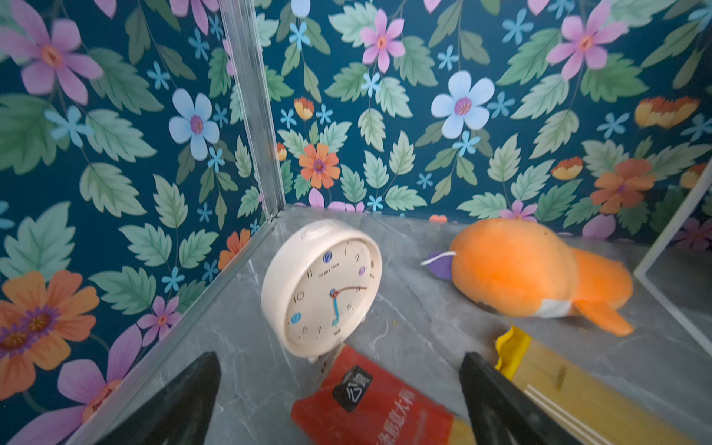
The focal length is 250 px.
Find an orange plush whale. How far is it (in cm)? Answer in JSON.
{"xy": [520, 269], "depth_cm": 23.7}
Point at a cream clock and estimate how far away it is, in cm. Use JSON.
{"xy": [323, 286], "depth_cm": 23.3}
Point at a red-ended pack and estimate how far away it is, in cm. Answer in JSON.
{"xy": [369, 408], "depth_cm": 19.1}
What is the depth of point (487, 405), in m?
0.079
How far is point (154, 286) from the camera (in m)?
0.328
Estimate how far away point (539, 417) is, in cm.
6.2
